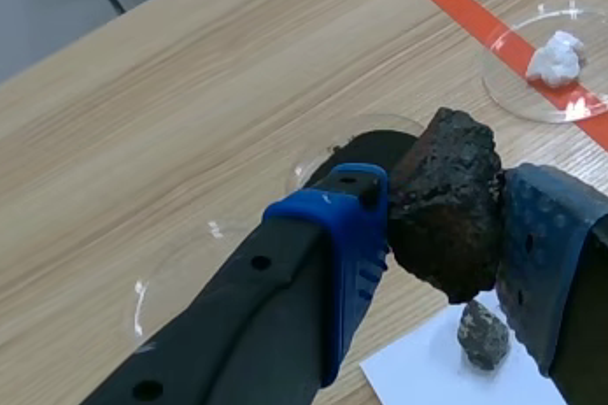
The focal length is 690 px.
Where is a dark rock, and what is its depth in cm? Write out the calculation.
Position in the image: (482, 333)
Opposite edges: (461, 316), (503, 358)
Size in pixels = √((503 − 461)² + (358 − 316)²) = 59 px
Physical size ≈ 2.6 cm
Depth = focal length × physical size ÷ size in pixels = 690 × 2.6 ÷ 59 = 30.4 cm
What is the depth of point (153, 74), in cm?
49.7
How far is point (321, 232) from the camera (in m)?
0.111
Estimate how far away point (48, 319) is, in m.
0.384
